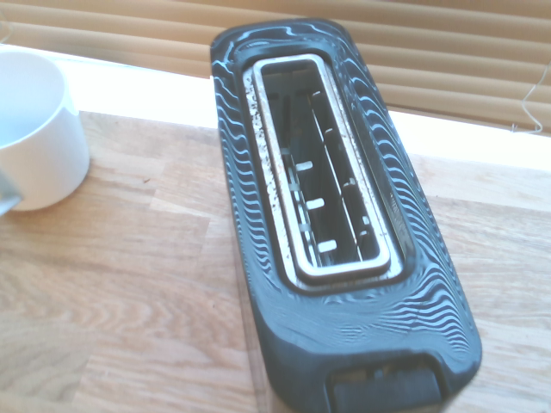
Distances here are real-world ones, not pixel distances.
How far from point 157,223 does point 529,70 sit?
1.173 ft

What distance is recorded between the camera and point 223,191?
1.449 ft

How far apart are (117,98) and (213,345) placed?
0.876 ft

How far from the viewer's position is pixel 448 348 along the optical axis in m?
0.195

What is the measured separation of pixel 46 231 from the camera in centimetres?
41.9

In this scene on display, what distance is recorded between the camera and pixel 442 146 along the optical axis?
47.3 centimetres

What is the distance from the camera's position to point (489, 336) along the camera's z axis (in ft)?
1.218

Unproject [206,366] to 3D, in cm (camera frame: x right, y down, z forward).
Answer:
(-4.8, 11.2, 35.8)

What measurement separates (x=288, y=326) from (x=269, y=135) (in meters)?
0.100

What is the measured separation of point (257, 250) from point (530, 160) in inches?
13.66

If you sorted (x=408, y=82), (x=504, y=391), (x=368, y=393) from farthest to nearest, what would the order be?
(x=408, y=82)
(x=504, y=391)
(x=368, y=393)

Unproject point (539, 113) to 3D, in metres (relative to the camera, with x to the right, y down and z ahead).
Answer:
(0.254, -0.086, 0.511)

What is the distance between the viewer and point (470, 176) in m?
0.451

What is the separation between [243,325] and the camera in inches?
14.76

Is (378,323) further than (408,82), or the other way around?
(408,82)

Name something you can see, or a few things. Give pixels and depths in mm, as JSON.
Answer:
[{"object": "mug", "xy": [34, 138], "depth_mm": 371}, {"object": "toaster", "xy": [344, 284], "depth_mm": 210}]

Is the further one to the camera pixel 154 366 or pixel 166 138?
pixel 166 138

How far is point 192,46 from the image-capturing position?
1.713 feet
